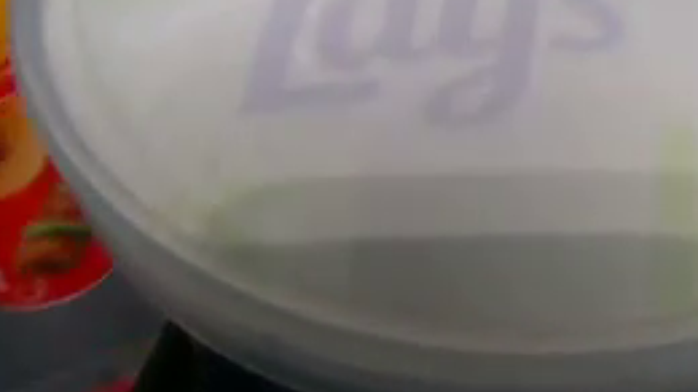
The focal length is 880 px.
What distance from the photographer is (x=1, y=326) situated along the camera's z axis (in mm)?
329

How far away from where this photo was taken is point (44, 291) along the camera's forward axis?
0.329 meters

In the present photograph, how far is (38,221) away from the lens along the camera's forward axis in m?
0.307

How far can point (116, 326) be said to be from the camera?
1.069 ft
